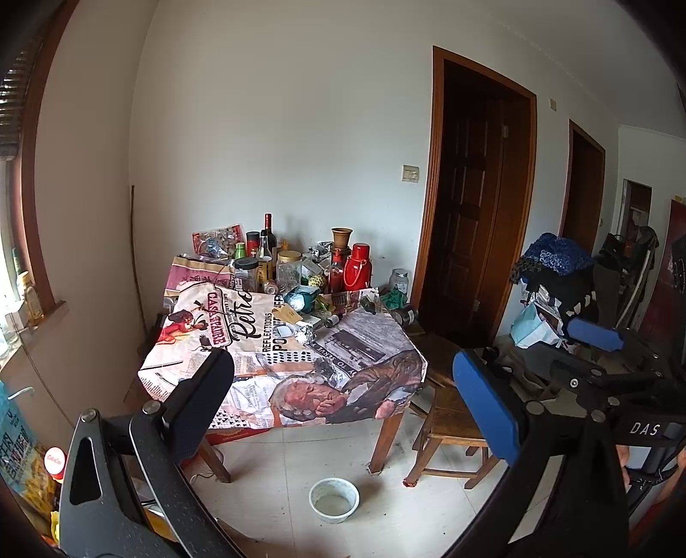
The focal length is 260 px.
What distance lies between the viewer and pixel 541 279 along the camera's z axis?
1340 millimetres

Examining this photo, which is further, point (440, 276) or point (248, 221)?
point (440, 276)

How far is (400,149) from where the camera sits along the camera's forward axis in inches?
45.72

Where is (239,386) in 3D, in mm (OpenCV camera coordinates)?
(-247, 261, 554)

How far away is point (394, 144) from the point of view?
1145 millimetres

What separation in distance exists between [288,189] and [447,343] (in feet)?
3.44

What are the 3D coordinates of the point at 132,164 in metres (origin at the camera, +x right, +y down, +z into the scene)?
(-1.023, -0.544, 0.879)

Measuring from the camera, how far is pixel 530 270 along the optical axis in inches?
56.16

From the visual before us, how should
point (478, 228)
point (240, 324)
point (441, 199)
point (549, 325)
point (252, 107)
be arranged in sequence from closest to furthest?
point (240, 324) → point (252, 107) → point (549, 325) → point (478, 228) → point (441, 199)

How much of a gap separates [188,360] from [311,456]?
0.80 meters

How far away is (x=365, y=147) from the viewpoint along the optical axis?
113.0cm

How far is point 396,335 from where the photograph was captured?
2.546ft

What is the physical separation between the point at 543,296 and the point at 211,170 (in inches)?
77.78

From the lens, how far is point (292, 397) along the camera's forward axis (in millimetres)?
597

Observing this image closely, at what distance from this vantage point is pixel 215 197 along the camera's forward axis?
1.06 m

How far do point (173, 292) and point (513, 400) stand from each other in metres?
0.99

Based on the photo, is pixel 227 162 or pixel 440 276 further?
pixel 440 276

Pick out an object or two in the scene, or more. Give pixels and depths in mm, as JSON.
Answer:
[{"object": "printed cloth", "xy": [240, 326], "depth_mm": 758}, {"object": "blue-green wrapper", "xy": [302, 298], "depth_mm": 797}, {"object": "red flask", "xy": [358, 266], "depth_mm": 966}, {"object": "crumpled foil ball", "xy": [305, 334], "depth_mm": 705}]
